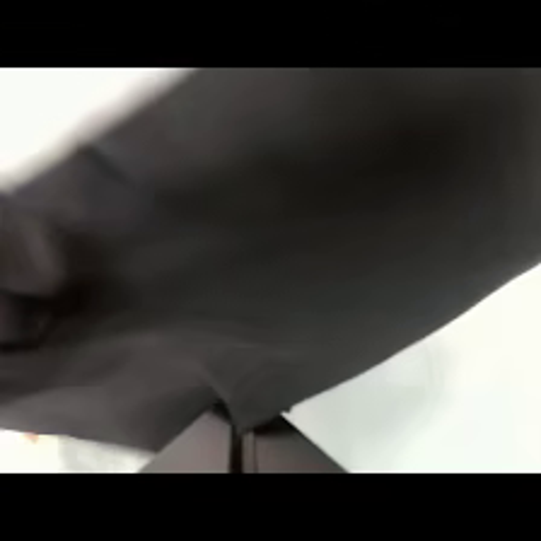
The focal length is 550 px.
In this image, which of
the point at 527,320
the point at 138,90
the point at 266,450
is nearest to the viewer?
the point at 266,450

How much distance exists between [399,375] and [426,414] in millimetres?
28

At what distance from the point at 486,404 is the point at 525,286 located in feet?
0.233

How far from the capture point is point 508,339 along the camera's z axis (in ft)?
0.994

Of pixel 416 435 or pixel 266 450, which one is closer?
pixel 266 450

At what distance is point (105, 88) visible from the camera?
1.527ft

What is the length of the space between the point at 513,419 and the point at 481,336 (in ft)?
0.157

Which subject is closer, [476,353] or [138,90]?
[476,353]

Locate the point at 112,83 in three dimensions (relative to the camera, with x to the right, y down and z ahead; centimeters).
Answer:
(-10.1, -18.0, 45.8)

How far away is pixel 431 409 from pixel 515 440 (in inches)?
1.88

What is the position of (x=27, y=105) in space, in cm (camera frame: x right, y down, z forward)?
(-20.3, -19.2, 54.5)

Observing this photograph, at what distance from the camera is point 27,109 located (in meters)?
0.546

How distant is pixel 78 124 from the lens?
496mm

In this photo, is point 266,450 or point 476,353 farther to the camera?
point 476,353

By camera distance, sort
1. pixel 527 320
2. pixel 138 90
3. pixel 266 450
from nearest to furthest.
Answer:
pixel 266 450 < pixel 527 320 < pixel 138 90

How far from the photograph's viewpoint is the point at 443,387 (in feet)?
1.084

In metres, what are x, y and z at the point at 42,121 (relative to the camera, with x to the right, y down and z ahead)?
(-0.185, -0.172, 0.533)

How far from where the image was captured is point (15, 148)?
22.34 inches

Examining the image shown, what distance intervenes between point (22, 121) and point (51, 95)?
5.5 cm

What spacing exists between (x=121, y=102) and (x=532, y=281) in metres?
0.332

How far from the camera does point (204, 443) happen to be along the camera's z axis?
0.148m

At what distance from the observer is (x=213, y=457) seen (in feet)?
0.456

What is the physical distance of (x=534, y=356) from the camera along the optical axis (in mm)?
296
